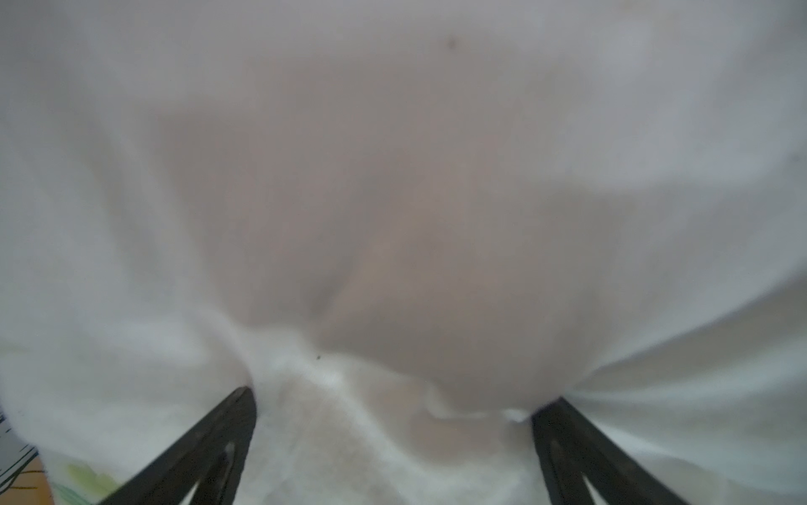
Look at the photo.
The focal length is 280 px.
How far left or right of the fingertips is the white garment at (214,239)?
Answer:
2.5 inches left or so.
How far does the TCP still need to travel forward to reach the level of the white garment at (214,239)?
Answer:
About 1.2 inches along the axis.
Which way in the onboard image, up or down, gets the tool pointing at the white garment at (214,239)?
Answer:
I'd say up.
